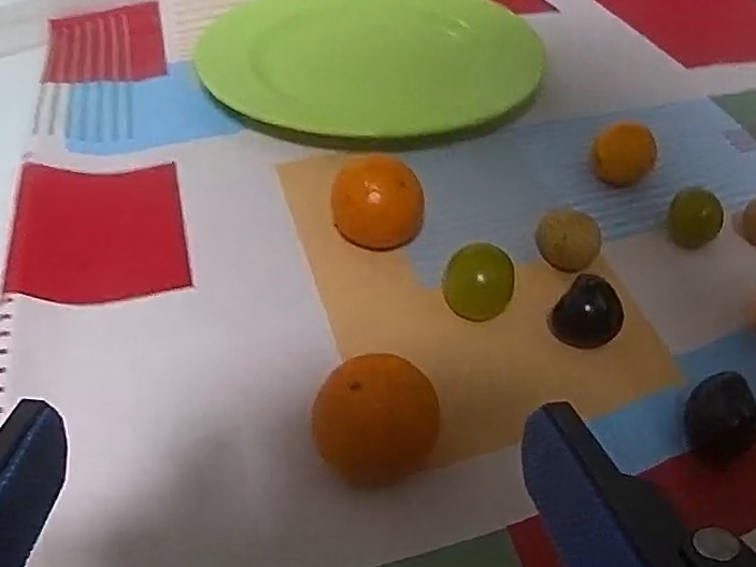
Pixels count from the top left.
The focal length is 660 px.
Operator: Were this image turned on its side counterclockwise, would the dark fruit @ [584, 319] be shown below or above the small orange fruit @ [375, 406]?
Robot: Above
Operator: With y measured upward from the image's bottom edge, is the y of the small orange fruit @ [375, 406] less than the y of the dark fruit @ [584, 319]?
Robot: Yes
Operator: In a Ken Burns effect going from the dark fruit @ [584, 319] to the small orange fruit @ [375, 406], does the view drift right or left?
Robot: Left
